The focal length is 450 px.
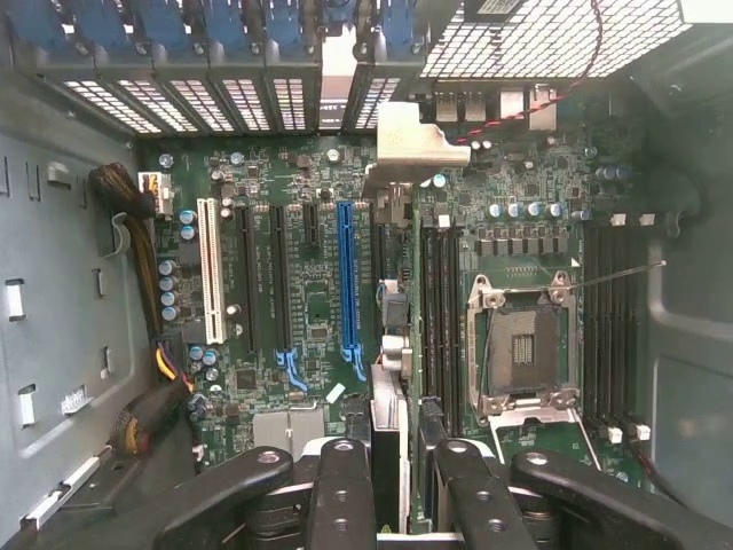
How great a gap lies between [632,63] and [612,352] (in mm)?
182

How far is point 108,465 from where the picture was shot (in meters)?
0.200

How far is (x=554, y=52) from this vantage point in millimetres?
219

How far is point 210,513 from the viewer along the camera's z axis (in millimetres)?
85

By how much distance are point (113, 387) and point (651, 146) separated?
0.356 m

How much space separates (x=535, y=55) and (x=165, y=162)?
214 mm

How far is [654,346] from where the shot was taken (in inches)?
12.15

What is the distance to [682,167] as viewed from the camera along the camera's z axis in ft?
0.908

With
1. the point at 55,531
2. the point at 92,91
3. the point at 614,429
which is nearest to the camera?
the point at 55,531

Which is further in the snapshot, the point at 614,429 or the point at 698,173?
the point at 614,429

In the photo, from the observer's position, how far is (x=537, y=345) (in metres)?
0.303

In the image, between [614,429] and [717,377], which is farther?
[614,429]

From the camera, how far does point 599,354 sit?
30.8 cm

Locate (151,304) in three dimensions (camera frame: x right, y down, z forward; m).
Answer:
(-0.127, 0.014, 0.267)

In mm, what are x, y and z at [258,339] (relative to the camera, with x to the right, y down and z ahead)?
(-67, 37, 281)

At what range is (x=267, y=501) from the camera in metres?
0.095

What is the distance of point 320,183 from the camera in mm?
281

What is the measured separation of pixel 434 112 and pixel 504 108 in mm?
41

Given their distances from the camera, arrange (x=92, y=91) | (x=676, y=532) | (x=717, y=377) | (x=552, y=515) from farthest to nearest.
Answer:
(x=717, y=377), (x=92, y=91), (x=552, y=515), (x=676, y=532)

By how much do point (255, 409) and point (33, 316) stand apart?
15.0 cm

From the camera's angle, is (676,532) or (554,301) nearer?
(676,532)

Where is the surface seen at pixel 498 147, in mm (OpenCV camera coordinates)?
(86, -86, 290)

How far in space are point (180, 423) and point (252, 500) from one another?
18.0cm
